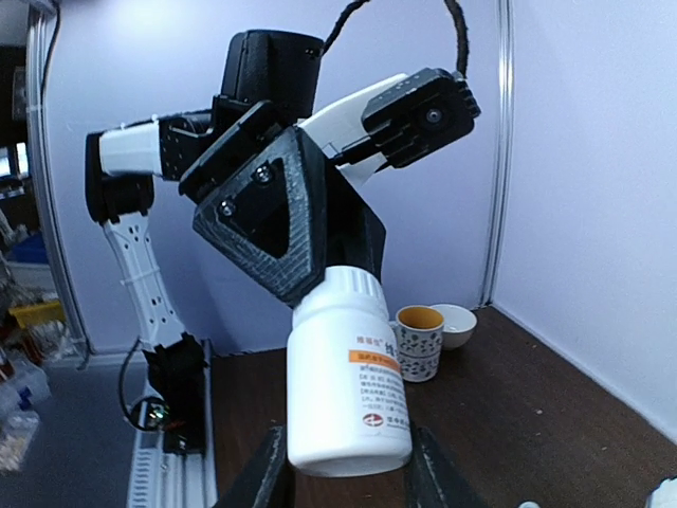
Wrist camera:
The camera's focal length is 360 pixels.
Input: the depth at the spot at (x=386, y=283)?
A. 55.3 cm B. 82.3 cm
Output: B
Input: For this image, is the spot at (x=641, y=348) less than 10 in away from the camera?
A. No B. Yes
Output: A
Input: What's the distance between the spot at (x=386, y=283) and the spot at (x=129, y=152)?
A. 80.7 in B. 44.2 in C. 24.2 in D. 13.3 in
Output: C
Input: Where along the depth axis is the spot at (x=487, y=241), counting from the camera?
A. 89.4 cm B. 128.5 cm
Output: A
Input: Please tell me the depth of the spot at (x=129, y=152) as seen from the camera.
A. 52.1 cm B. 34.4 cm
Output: B
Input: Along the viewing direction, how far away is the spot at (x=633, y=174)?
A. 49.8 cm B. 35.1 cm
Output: A
